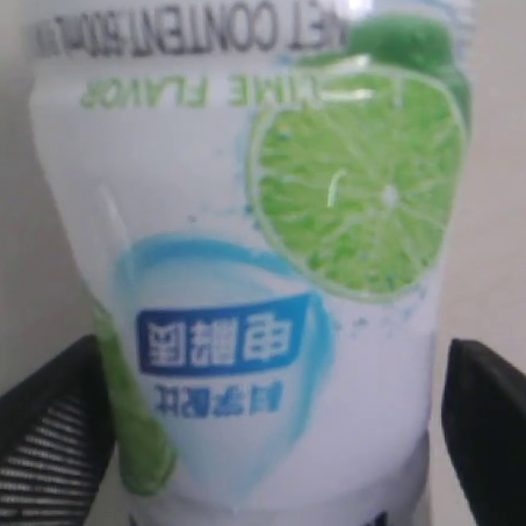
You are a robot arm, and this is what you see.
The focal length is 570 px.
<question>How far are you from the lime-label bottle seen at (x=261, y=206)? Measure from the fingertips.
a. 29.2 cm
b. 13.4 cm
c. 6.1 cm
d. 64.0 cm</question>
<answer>c.</answer>
